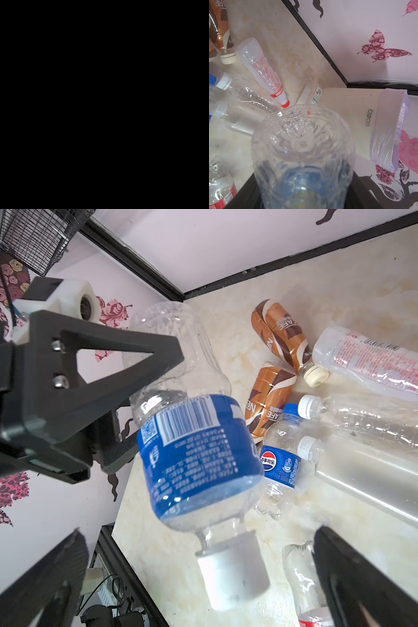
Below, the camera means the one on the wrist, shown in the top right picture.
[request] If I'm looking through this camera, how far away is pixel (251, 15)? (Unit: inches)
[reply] Maybe 10.9 inches.
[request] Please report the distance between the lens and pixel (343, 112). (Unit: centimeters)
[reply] I'd estimate 43.5 centimeters.
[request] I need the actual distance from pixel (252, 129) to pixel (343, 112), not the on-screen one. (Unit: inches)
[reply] Roughly 11.7 inches in a straight line.
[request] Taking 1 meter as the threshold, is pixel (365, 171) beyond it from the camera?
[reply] no
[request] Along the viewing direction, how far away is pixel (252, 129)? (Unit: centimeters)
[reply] Pixel (252, 129) sits about 27.7 centimeters away.
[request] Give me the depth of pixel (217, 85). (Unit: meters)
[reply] Depth: 0.220 meters.
